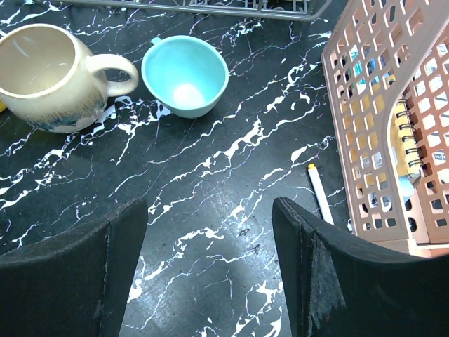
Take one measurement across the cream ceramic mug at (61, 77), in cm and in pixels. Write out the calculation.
Physical size ≈ 9.7 cm
Edge pixels: (37, 128), (79, 40)
Size in pixels = √((79 - 37)² + (128 - 40)²) = 98 px
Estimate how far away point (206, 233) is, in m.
0.303
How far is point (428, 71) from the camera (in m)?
0.303
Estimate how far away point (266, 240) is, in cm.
30.2
